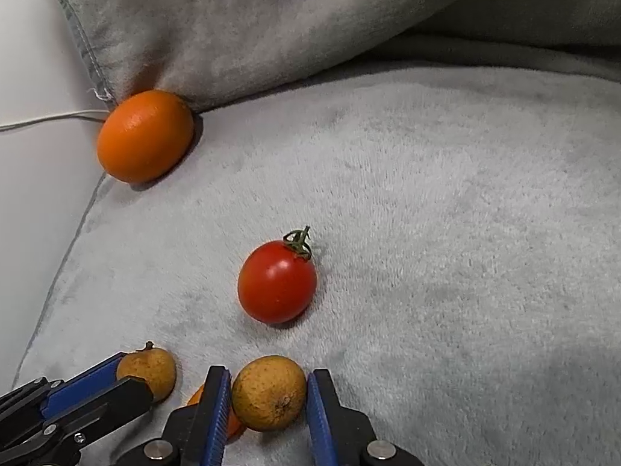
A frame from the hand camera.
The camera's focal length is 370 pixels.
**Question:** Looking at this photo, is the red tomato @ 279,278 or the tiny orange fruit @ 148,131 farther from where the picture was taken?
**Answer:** the tiny orange fruit

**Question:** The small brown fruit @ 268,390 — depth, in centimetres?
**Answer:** 12.4 cm

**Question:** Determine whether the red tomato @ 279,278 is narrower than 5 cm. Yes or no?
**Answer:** yes

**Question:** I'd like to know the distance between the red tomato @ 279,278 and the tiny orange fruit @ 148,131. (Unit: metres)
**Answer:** 0.161 m

